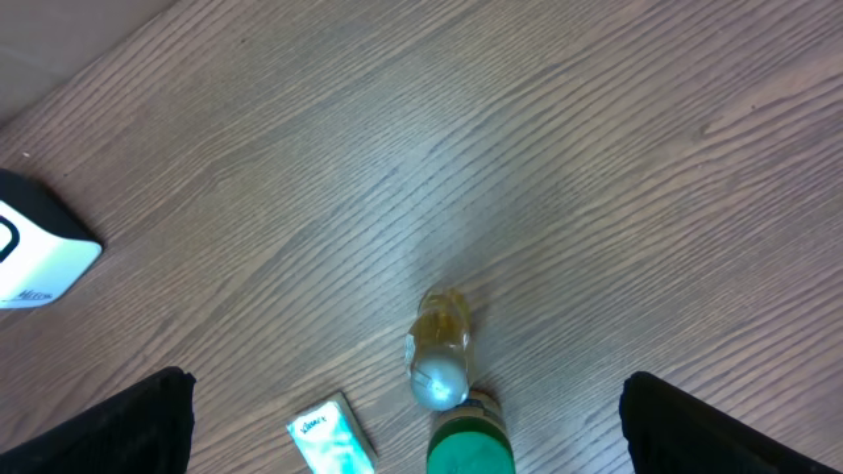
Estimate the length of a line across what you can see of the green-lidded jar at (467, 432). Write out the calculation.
Actual size ~ 5.6 cm
Endpoints: (432, 432), (506, 432)
Size in pixels = 506 - 432 = 74 px
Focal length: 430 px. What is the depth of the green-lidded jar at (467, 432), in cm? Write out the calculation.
Distance = focal length * actual size / size in pixels = 430 * 5.6 / 74 = 32.5 cm
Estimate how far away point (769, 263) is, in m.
0.37
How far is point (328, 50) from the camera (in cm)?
39.6
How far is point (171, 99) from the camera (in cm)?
40.9
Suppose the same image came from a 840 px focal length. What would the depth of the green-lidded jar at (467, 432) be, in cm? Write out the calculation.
Distance = focal length * actual size / size in pixels = 840 * 5.6 / 74 = 63.6 cm
